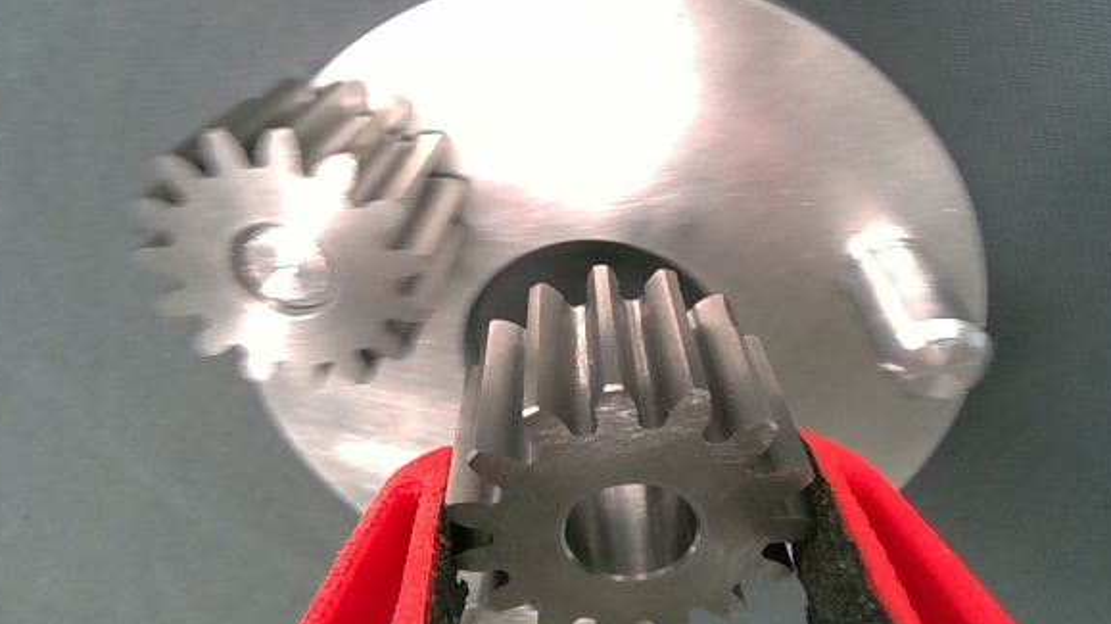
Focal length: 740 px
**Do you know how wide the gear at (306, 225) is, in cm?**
~4.8 cm

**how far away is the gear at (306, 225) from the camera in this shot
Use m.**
~0.101 m

